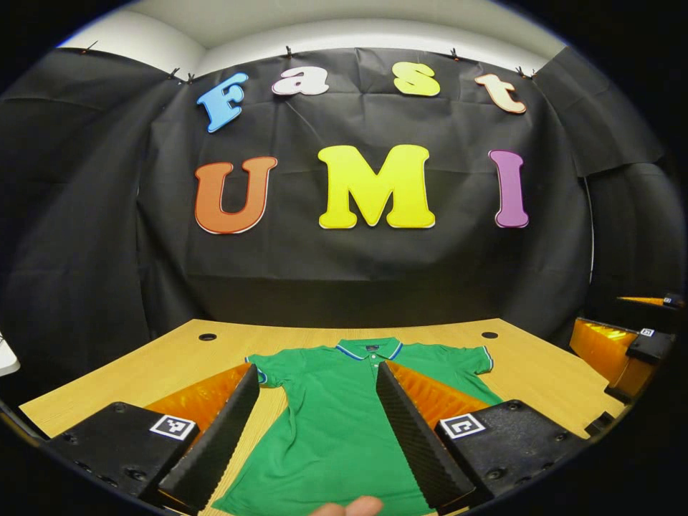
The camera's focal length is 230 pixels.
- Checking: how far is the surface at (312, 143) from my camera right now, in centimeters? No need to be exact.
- That's 66 cm.
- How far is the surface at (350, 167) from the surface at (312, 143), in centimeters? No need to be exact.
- Around 16 cm, point to point.
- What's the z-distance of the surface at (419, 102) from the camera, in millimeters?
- Approximately 669 mm.
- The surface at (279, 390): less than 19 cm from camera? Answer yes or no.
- No
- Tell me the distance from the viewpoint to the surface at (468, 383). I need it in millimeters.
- 327 mm.
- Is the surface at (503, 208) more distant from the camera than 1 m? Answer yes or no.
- No
